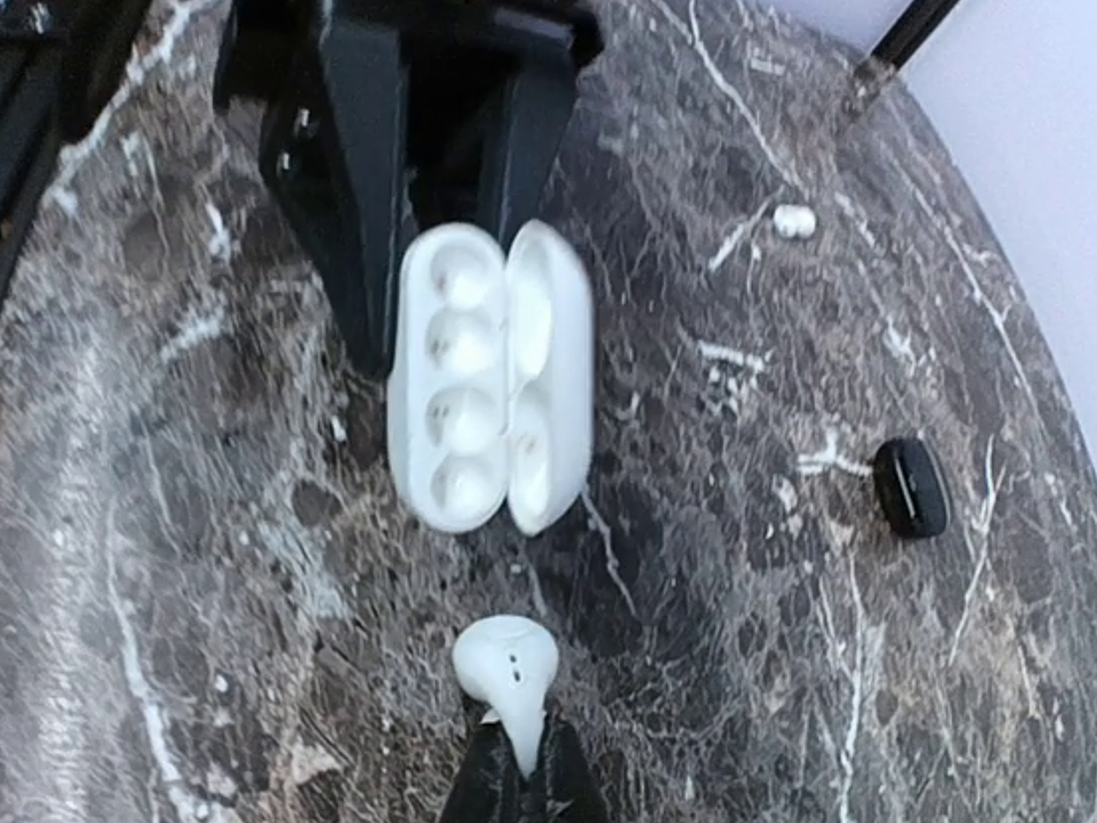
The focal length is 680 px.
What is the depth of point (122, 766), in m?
0.161
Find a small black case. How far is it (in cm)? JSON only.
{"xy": [911, 488], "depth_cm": 29.1}
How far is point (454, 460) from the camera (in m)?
0.147
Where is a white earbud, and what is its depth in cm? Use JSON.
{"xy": [505, 657], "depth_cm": 9.2}
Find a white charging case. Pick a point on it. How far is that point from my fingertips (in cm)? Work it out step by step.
Where the fingertips would meet: pixel (521, 751), depth: about 9.4 cm
White charging case: pixel (491, 378), depth: about 14.8 cm
Forward = object depth - fingertip depth = 14.8 - 9.4 = 5.4 cm
Right of the fingertips: about -0.6 cm
Down from the fingertips: about -5.8 cm
Straight-line distance = sqrt(forward^2 + right^2 + down^2) = sqrt(5.4^2 + (-0.6)^2 + (-5.8)^2) = 7.9 cm
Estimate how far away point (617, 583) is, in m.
0.243
